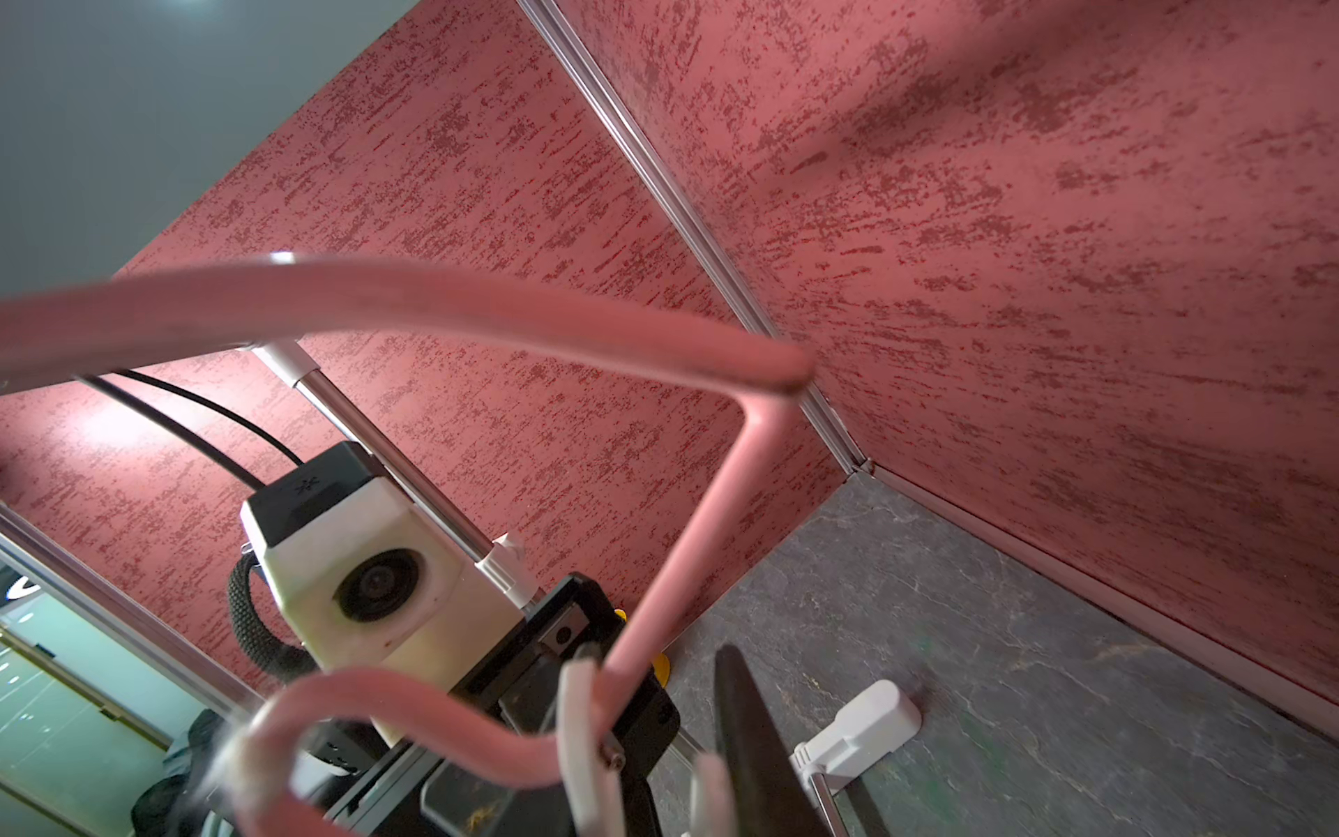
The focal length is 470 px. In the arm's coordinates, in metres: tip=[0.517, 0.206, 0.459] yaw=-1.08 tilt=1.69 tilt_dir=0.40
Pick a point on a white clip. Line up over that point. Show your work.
White clip: pixel (588, 777)
Where the gripper would land: (664, 677)
Error right in the picture ≈ -0.003 m
Error up in the picture ≈ -0.025 m
Picture right, in the arm's axes = (cos(yaw), sin(yaw)) = (cos(-1.08), sin(-1.08)) = (0.471, -0.882)
Picture up, in the arm's axes = (-sin(yaw), cos(yaw)) = (0.882, 0.471)
Move = error right × picture right + error up × picture up = -0.003 × (0.471, -0.882) + (-0.025) × (0.882, 0.471) = (-0.023, -0.009) m
Target = tip + move = (0.517, 0.206) + (-0.023, -0.009) = (0.494, 0.197) m
Length of the move = √((-0.023)² + (-0.009)²) = 0.025 m
Lined up before the move (within 0.02 m)? 0.025 ≥ 0.02, so no
